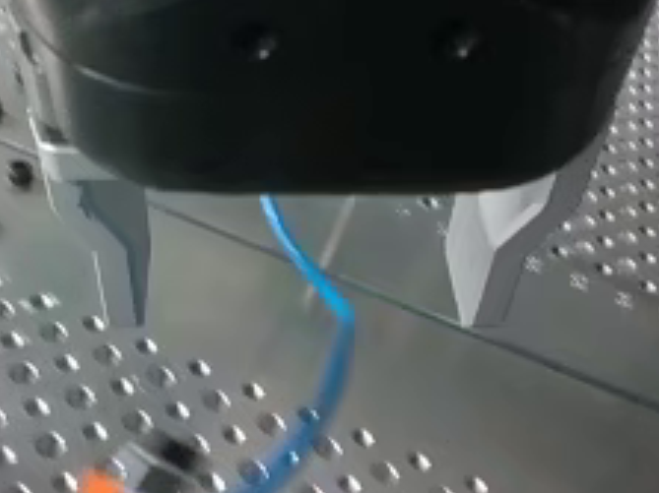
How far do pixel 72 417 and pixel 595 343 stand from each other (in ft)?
0.692

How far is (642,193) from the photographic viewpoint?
46.5cm

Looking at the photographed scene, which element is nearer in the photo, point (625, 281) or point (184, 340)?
point (184, 340)

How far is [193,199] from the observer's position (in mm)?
365

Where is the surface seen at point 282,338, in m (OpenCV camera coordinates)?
(-0.017, 0.033, 0.325)

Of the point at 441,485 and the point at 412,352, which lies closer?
the point at 441,485

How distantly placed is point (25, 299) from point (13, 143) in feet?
0.279

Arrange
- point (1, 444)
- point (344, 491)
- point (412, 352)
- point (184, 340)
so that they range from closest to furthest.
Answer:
point (1, 444) < point (344, 491) < point (184, 340) < point (412, 352)

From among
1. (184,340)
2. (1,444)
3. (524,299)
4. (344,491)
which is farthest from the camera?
(524,299)

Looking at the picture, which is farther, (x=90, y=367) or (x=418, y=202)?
(x=418, y=202)

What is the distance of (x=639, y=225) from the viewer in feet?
1.454

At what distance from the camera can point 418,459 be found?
0.307 metres

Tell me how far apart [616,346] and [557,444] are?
66 millimetres

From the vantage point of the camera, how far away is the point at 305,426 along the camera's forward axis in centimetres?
30.0

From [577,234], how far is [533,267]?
0.040 meters

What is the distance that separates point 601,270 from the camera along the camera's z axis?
41.1 cm

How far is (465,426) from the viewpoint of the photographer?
1.053 ft

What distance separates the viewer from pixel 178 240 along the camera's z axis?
34.5 centimetres

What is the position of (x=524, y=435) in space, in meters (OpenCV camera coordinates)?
(0.068, 0.067, 0.326)

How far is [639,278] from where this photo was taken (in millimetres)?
413

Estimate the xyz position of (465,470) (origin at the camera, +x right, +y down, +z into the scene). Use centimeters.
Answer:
(4.5, 7.5, 30.6)

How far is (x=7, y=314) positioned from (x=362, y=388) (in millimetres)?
126

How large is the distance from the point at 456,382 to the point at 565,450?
0.043 meters
